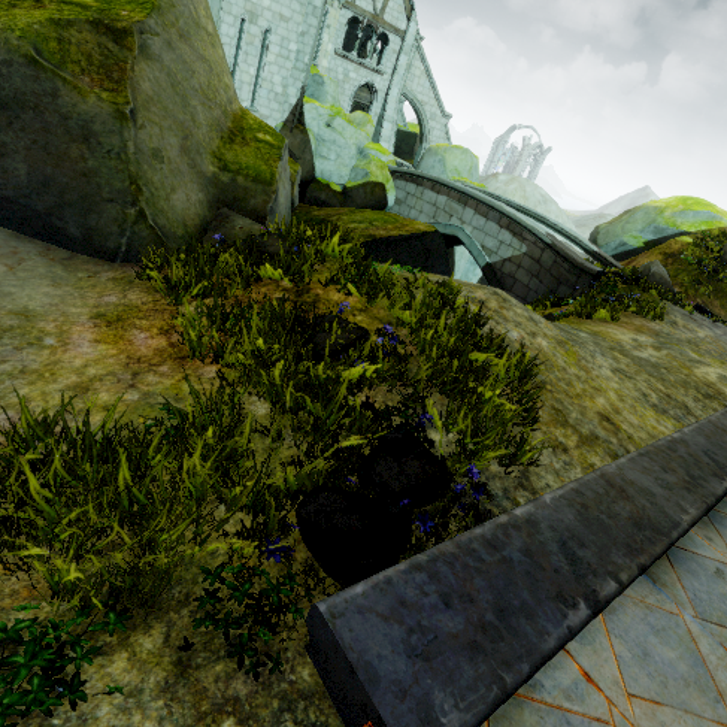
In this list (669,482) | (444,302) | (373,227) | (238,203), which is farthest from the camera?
(373,227)

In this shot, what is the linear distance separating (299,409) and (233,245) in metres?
3.42

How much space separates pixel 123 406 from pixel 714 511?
4964 millimetres

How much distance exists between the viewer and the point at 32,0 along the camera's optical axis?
5.81 metres

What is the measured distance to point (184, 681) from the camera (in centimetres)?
197

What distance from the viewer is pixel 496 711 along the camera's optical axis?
2.08 meters

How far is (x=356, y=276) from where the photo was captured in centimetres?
552

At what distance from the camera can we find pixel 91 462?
2.63 meters

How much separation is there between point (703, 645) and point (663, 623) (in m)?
0.24

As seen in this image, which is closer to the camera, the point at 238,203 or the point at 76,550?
the point at 76,550

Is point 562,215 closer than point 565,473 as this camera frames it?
No

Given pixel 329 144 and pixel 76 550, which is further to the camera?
pixel 329 144

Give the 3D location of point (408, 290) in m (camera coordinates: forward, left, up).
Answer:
(5.15, -0.50, 0.81)

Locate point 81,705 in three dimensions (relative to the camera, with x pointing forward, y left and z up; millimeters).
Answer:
(1787, 988, -1198)

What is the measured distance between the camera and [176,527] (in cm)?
238

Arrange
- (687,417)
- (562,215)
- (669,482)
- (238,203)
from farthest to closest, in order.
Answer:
(562,215) → (238,203) → (687,417) → (669,482)

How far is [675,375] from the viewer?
308 inches

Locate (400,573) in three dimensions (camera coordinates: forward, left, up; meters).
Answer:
(2.43, -0.19, -1.05)

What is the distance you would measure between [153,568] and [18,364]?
226 cm

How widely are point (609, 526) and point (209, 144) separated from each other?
7.21m

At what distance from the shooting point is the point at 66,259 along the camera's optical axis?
5214mm

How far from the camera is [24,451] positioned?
2671mm

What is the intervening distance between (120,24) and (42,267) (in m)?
3.47
